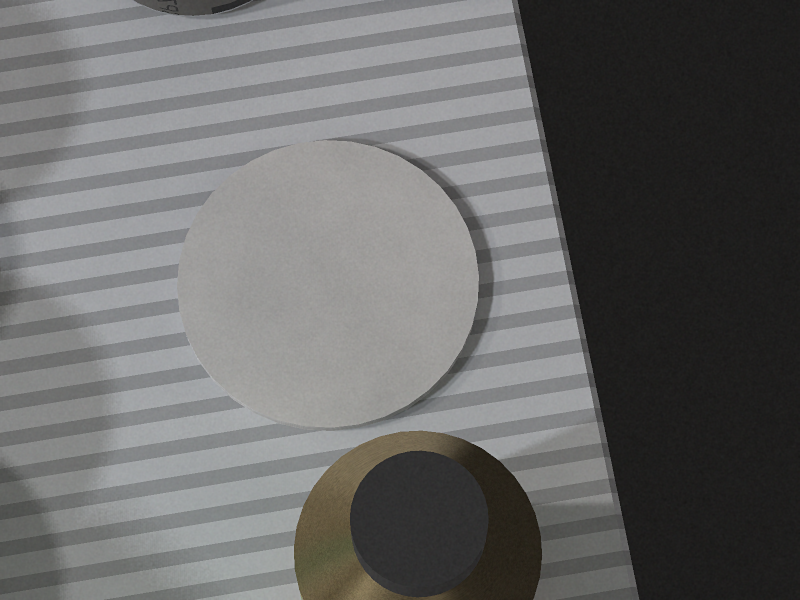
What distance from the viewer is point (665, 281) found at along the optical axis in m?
1.425

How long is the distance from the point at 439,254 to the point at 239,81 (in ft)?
0.265

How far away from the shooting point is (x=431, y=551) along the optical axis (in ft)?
1.485

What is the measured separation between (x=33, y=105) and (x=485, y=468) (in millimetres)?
207

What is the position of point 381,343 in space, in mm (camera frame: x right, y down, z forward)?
(-5, 12, 594)

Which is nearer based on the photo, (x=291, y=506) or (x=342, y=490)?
(x=342, y=490)

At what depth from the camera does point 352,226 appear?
605mm

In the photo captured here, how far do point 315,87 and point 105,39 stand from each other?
0.212ft

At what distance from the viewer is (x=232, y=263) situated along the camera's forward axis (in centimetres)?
60.1

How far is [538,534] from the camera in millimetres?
492

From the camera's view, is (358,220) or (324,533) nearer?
(324,533)

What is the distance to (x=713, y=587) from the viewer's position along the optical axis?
1363 mm

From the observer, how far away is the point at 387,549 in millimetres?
453

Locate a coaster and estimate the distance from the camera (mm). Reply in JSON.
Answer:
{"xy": [328, 285], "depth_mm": 599}

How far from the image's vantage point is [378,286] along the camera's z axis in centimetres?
59.9

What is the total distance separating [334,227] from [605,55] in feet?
2.947

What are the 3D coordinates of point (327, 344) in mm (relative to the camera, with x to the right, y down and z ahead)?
(-20, 13, 594)
